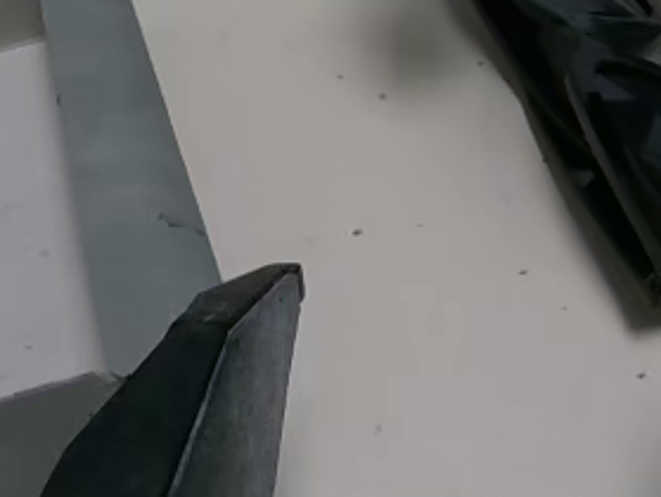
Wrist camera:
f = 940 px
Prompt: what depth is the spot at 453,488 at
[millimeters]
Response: 160 mm.

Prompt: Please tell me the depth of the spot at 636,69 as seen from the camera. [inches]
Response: I'd estimate 8.0 in.

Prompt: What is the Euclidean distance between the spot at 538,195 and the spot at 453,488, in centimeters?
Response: Roughly 7.5 cm.

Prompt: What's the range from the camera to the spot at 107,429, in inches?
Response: About 3.5 in from the camera.

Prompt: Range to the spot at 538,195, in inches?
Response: 8.1 in from the camera.

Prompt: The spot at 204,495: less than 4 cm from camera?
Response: nope

